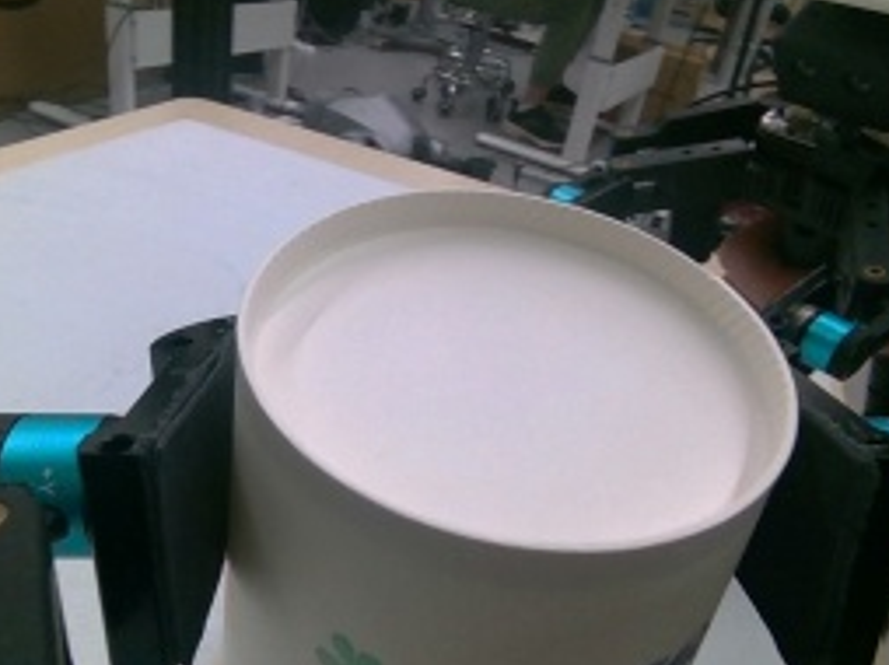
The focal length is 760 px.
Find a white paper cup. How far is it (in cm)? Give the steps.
Pixel: (516, 418)
Edge pixels: (237, 480), (758, 510)
Apparent span = √((758 - 237)² + (510 - 480)²) = 522 px
Physical span ≈ 5.3 cm
Depth = focal length × physical span / apparent span = 760 × 5.3 / 522 = 7.7 cm
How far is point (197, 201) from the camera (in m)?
0.486
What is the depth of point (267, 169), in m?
0.554
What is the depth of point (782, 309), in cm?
20.8
